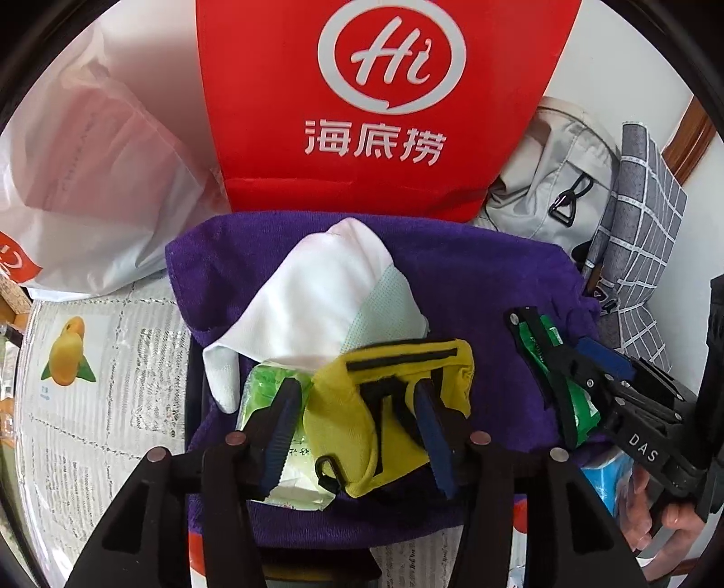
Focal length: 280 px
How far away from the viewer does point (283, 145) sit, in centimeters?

15.9 centimeters

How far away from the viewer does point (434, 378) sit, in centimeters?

15.0 centimeters

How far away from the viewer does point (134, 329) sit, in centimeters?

16.6 centimeters

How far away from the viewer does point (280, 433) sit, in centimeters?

8.5 centimeters

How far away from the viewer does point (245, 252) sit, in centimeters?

18.3 centimeters

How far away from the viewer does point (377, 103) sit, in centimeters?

13.5 centimeters

